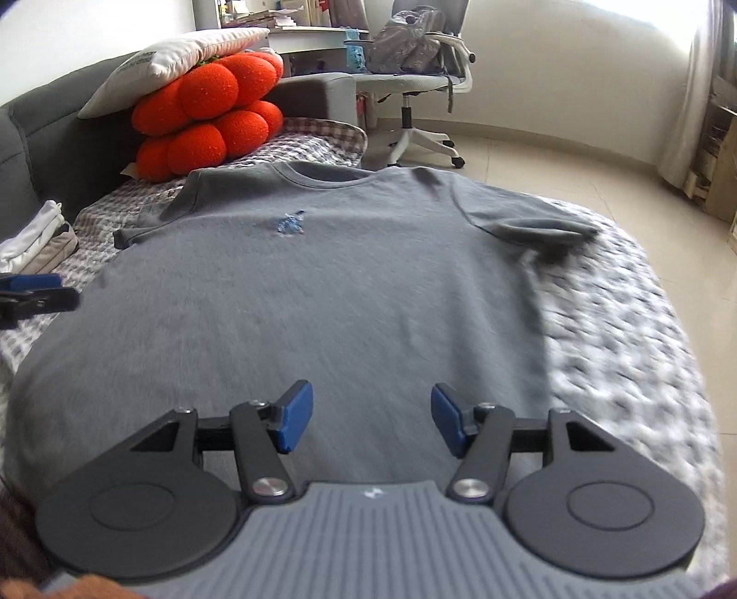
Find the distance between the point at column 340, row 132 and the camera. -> 755mm.
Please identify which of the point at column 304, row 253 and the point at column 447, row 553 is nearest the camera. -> The point at column 447, row 553.
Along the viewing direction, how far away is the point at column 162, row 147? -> 576mm.
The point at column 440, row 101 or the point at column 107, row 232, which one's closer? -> The point at column 107, row 232.
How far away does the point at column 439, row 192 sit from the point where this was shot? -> 372mm.
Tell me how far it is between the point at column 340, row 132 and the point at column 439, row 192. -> 506mm.
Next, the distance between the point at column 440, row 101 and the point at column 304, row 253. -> 2109mm.
